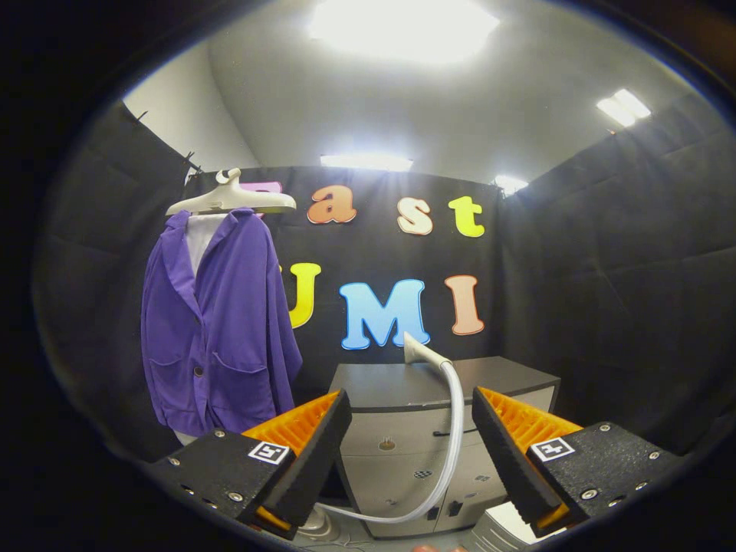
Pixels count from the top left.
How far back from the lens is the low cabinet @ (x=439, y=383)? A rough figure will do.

roughly 493 millimetres

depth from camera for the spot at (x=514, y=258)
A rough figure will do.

roughly 1073 millimetres

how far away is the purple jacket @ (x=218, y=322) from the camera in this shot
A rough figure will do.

roughly 406 millimetres

